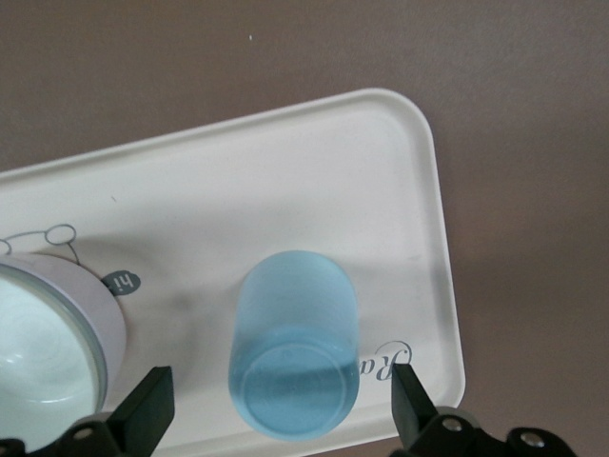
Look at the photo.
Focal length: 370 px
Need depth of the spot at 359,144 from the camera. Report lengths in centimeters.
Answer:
Approximately 21.2 centimetres
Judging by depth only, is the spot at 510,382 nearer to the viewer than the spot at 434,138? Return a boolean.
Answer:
False
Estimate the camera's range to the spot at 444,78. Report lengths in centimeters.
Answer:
Approximately 20.7 centimetres
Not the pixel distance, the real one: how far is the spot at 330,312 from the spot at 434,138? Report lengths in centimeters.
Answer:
Approximately 12.0 centimetres
